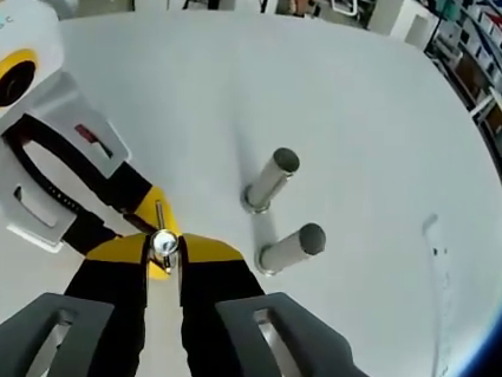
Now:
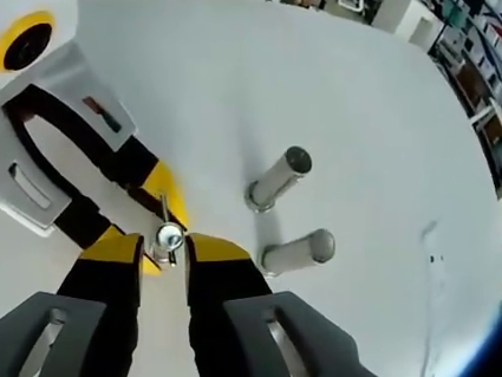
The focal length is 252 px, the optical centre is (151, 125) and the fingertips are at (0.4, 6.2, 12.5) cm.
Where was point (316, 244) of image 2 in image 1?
[306, 238]
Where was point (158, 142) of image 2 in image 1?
[155, 154]
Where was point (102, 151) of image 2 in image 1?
[96, 178]
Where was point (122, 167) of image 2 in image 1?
[116, 193]
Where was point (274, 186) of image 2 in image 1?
[267, 187]
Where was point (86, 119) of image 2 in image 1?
[79, 148]
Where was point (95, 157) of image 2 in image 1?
[90, 183]
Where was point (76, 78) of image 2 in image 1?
[67, 106]
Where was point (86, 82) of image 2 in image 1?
[77, 109]
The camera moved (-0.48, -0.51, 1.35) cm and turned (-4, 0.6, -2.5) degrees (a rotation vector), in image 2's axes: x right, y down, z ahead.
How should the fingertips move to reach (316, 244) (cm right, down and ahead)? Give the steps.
Match in image 1: (306, 238)
Lens distortion: too large to triangulate
Depth ≈ 9.9 cm
Right of the camera ≈ 8.6 cm
Down from the camera ≈ 6.2 cm
Offset = (right, down, depth) − fingertips = (8.6, 6.2, 9.9) − (0.4, 6.2, 12.5) = (8.2, 0.0, -2.6) cm
Is that point where the fingertips would close? no
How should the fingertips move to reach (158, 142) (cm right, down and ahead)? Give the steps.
Match in image 1: (155, 154)
Lens distortion: small
With the camera's turn undone = (155, 154) rotated by (4, -0.6, 2.5) degrees = (151, 136)
Parallax in x = 151 − 158 = -7 px, too small to triangulate
Depth ≈ 21.2 cm
Right of the camera = (x − centre x) × depth / focal length = (158 − 151) × 21.2 / 252 = 0.6 cm
Down from the camera = (y − centre y) × depth / focal length = (142 − 125) × 21.2 / 252 = 1.4 cm
Offset = (right, down, depth) − fingertips = (0.6, 1.4, 21.2) − (0.4, 6.2, 12.5) = (0.2, -4.8, 8.7) cm
Is that point where the fingertips would close? no
